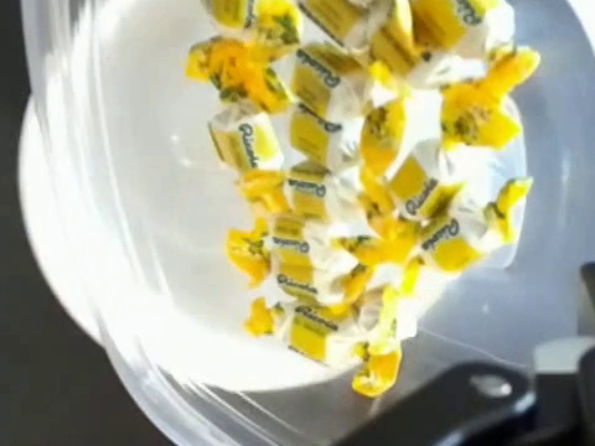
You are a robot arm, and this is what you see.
**Question:** Looking at this photo, what's the depth of the spot at pixel <76, 372>? No need to be exact. Write numbers in words.
**Answer:** Thirty-nine centimetres

**Question:** which of the spot at pixel <471, 399> and the spot at pixel <15, 219> does the camera see from farther away
**Answer:** The spot at pixel <15, 219>

**Question:** The spot at pixel <20, 382> and the spot at pixel <593, 266>: which one is nearer to the camera?
**Answer:** The spot at pixel <593, 266>

**Question:** Please report the distance between the lens and the spot at pixel <558, 439>. No need to be exact. Write numbers in words.
**Answer:** Twelve centimetres

**Question:** What distance is the spot at pixel <498, 444> from the camera at? No need to be exact. Write numbers in words.
**Answer:** Eleven centimetres

